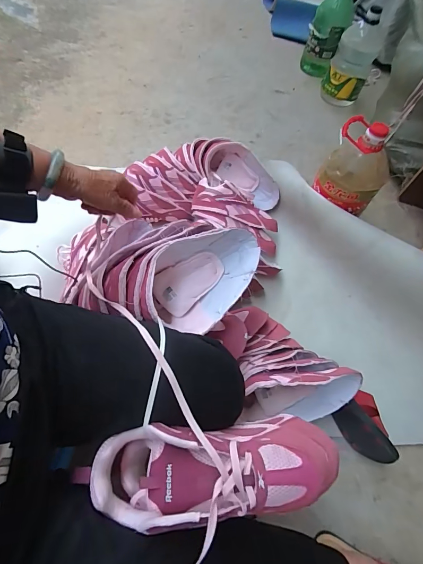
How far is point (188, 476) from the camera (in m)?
0.332
